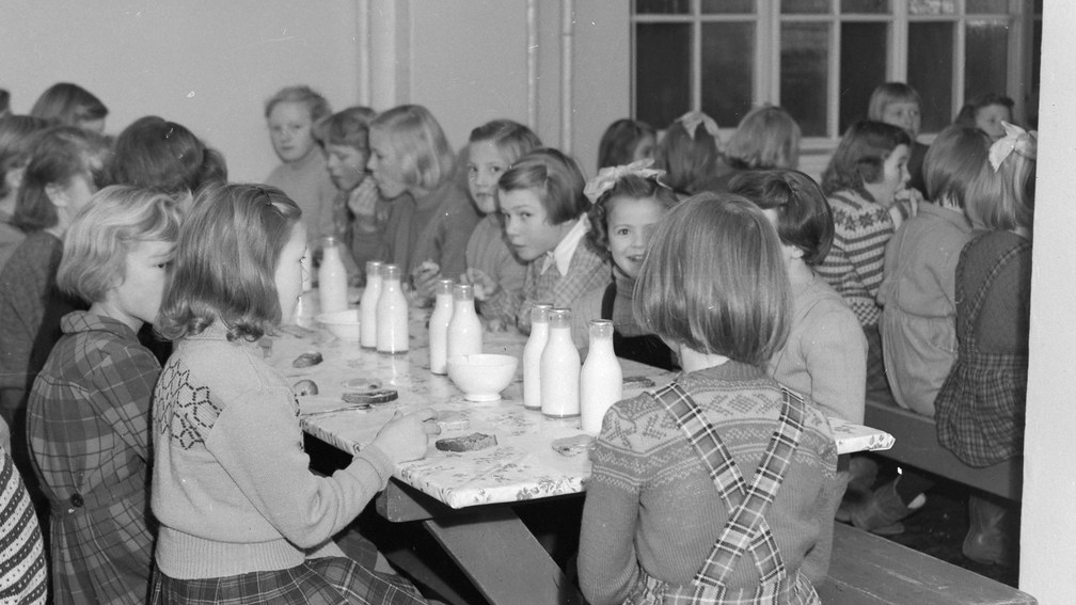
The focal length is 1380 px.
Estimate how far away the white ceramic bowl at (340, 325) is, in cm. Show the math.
Edge pixels: (317, 321), (359, 321)
Actual size ≈ 11.3 cm
Size in pixels = 359 − 317 = 42 px
Depth = focal length × actual size ÷ size in pixels = 1380 × 11.3 ÷ 42 = 371.3 cm
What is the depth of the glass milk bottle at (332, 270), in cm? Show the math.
Edge pixels: (330, 236), (334, 312)
Actual size ≈ 22.7 cm
Size in pixels = √((334 − 330)² + (312 − 236)²) = 76 px
Depth = focal length × actual size ÷ size in pixels = 1380 × 22.7 ÷ 76 = 412.2 cm
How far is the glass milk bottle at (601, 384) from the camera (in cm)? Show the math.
Edge pixels: (598, 319), (598, 434)
Actual size ≈ 22.2 cm
Size in pixels = 434 − 319 = 115 px
Depth = focal length × actual size ÷ size in pixels = 1380 × 22.2 ÷ 115 = 266.4 cm
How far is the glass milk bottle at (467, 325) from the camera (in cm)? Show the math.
Edge pixels: (466, 282), (463, 356)
Actual size ≈ 16.9 cm
Size in pixels = √((466 − 463)² + (356 − 282)²) = 74 px
Depth = focal length × actual size ÷ size in pixels = 1380 × 16.9 ÷ 74 = 315.2 cm
